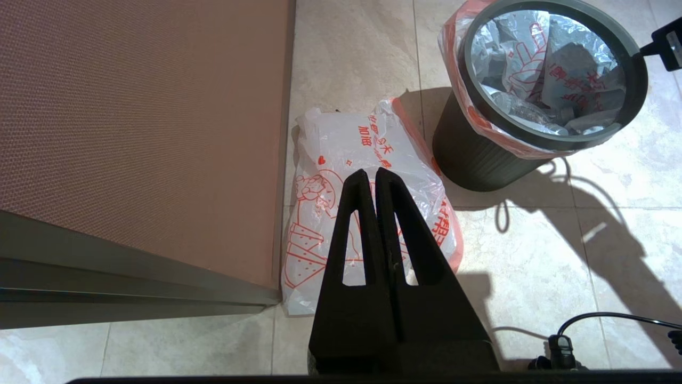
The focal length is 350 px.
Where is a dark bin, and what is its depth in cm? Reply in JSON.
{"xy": [477, 163], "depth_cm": 59.6}
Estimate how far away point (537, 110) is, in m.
0.58
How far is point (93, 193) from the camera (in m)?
0.20
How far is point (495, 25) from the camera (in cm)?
53.5
